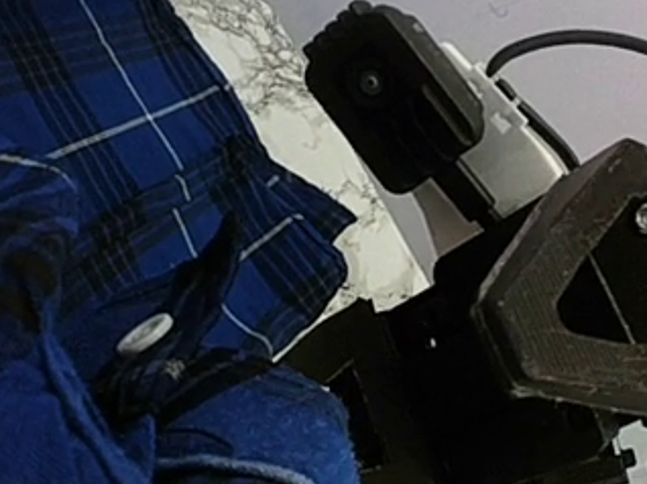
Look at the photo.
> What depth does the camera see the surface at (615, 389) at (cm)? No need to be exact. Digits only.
12
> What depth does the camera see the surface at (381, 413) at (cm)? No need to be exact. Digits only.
18
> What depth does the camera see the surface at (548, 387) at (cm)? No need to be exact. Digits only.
11
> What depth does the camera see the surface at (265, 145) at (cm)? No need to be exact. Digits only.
51
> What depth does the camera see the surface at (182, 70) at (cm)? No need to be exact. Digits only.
44
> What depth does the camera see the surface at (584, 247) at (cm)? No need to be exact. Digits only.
13
